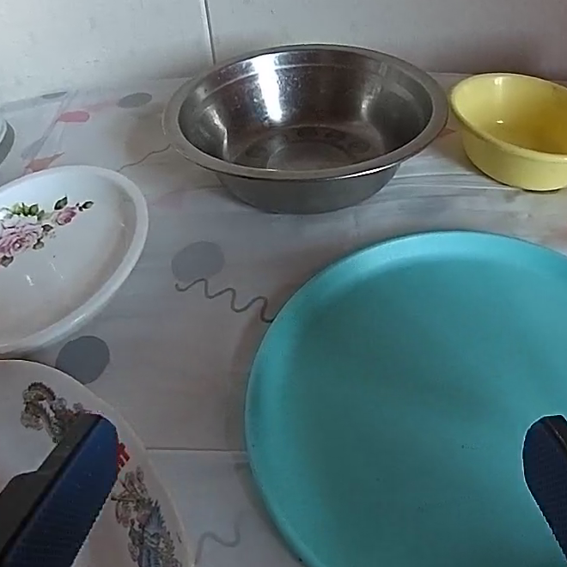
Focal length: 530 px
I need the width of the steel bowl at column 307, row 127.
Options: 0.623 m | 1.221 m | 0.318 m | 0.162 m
0.162 m
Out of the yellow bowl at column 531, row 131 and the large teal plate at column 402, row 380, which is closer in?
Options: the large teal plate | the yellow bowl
the large teal plate
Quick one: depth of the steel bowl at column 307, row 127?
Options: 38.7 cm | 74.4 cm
38.7 cm
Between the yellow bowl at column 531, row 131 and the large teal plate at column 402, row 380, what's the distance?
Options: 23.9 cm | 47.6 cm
23.9 cm
